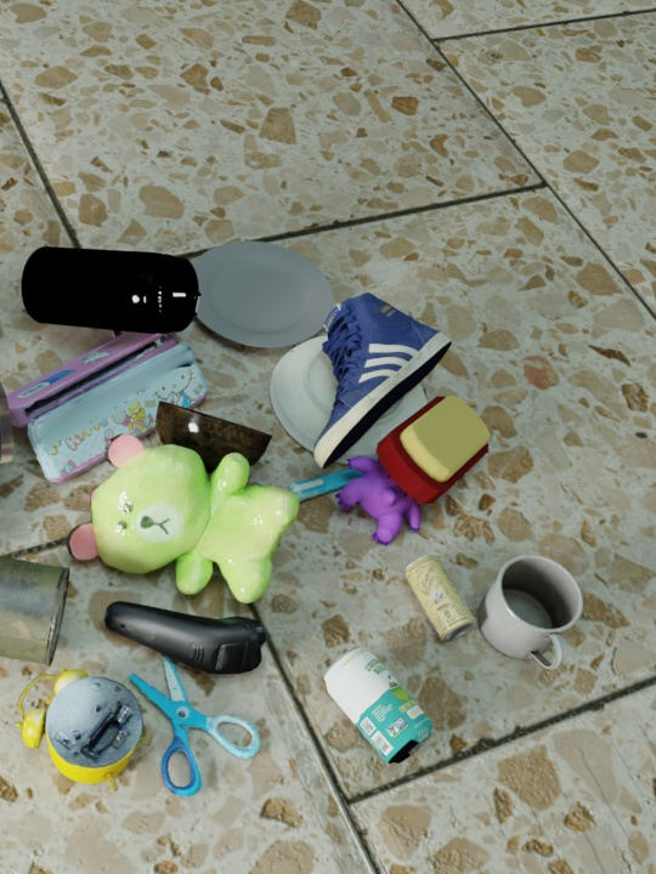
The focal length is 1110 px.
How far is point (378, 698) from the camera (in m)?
0.989
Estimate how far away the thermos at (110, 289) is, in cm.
119.4
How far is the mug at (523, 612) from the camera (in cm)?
108.3
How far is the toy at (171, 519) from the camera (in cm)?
107.6
